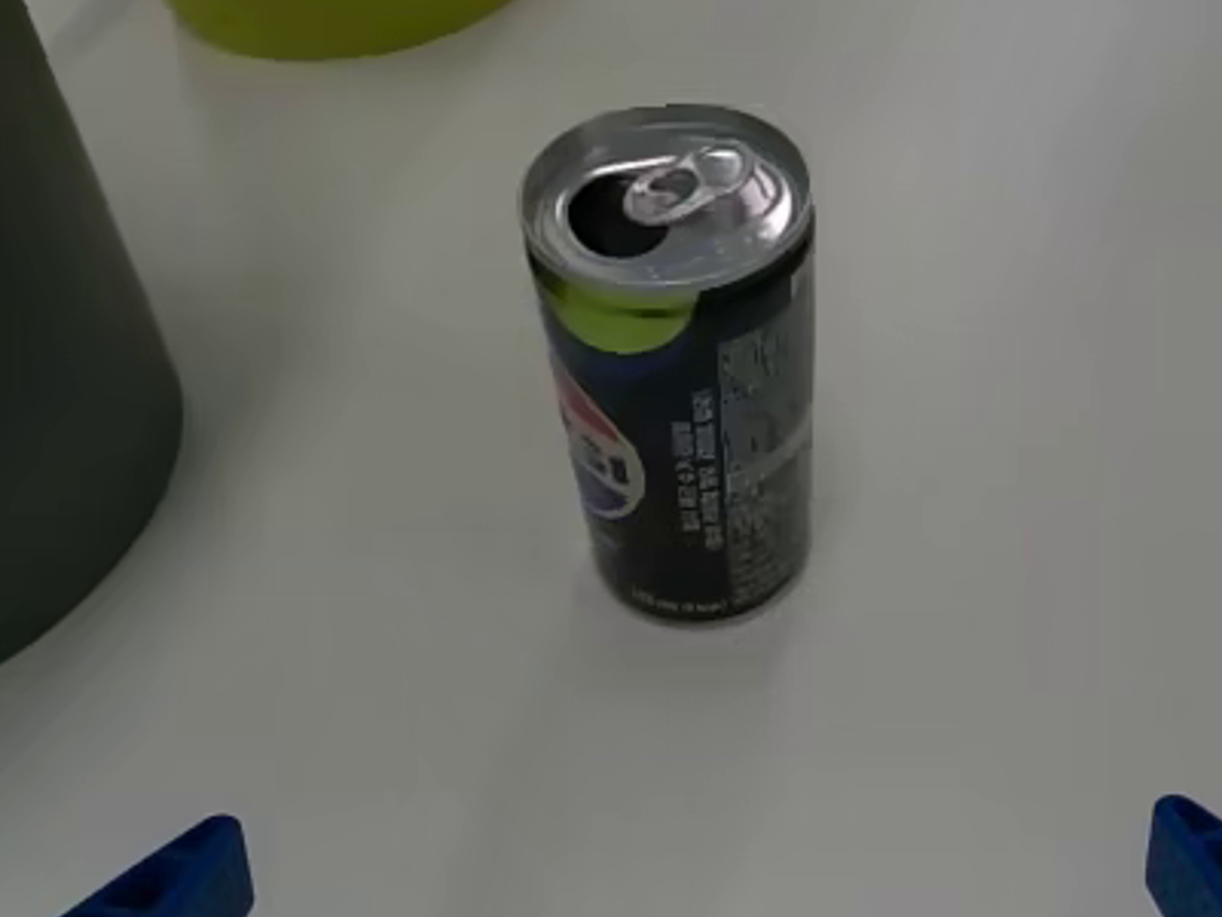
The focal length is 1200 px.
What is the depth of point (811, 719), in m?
0.263
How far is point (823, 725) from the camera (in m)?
0.262
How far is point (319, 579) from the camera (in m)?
0.293
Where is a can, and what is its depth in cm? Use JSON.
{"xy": [676, 285], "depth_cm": 19.9}
